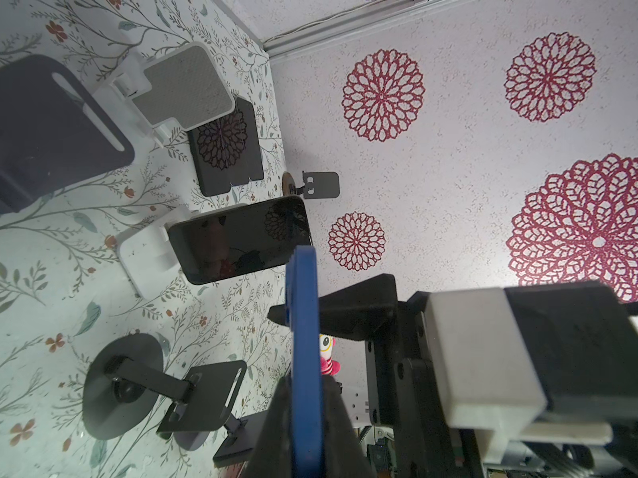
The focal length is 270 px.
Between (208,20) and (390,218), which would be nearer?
(208,20)

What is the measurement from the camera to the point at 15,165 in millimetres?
149

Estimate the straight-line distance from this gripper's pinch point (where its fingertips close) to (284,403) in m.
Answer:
0.020

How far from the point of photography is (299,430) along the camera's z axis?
0.064 metres

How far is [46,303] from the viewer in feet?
0.647

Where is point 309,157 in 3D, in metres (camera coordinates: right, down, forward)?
(-0.033, -0.227, 0.788)

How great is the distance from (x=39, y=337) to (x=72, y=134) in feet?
0.502

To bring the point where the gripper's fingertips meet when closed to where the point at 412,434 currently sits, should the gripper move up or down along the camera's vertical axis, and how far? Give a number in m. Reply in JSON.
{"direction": "down", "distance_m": 0.035}

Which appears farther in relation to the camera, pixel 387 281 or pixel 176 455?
pixel 176 455

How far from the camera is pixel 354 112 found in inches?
28.89

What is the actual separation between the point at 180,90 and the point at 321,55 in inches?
22.71

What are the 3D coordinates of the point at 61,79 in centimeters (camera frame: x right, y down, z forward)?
(-12.3, -7.2, 12.2)

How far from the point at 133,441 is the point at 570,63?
3.247ft

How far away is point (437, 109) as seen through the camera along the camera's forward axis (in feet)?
2.268

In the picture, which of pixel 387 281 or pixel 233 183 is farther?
pixel 233 183

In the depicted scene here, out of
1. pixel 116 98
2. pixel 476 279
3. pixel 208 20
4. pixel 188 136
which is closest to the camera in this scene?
pixel 116 98

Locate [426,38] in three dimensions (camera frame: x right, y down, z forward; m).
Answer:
(0.261, -0.458, 0.658)

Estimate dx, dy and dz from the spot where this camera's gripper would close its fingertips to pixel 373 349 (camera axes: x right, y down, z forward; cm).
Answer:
(4.2, 2.2, 9.5)

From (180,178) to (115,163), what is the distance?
0.202 meters

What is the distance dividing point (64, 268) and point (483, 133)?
0.822m

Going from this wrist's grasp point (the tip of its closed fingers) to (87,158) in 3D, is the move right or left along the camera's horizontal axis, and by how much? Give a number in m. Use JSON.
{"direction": "left", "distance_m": 0.132}

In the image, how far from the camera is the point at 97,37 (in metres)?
0.253

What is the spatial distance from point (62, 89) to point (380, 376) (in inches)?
9.06

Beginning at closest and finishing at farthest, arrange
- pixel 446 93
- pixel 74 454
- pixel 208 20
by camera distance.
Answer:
pixel 74 454 → pixel 208 20 → pixel 446 93

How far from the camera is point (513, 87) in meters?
0.647

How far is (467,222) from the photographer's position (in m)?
0.739

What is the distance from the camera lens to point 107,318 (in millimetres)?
241
